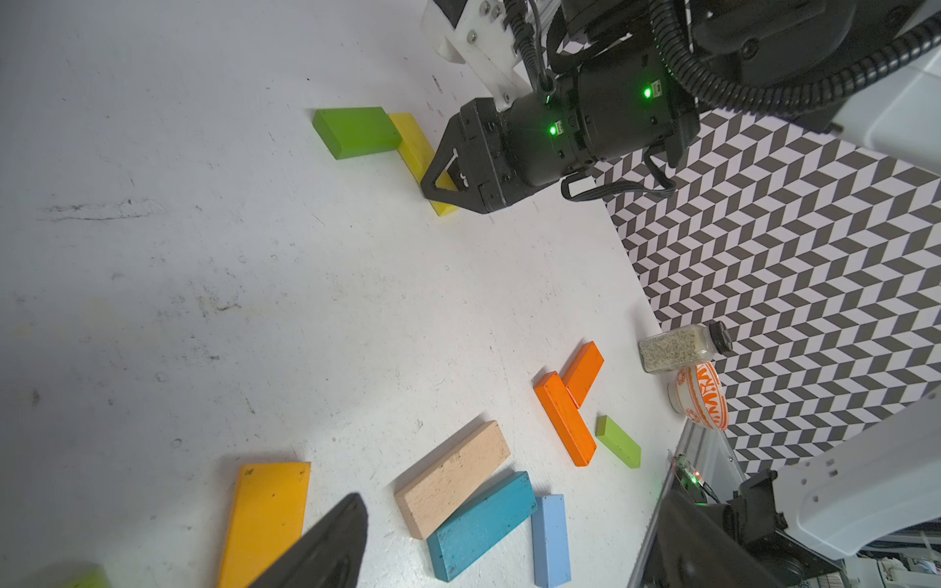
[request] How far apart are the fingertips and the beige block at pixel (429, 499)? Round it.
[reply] approx. 14 centimetres
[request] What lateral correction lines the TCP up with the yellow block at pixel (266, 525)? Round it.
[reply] 11 centimetres to the left
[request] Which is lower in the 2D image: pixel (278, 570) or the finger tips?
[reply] pixel (278, 570)
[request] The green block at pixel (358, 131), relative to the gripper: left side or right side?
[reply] left
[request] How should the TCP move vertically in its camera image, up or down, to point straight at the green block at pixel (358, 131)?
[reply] up
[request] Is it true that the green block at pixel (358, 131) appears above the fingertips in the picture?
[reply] yes
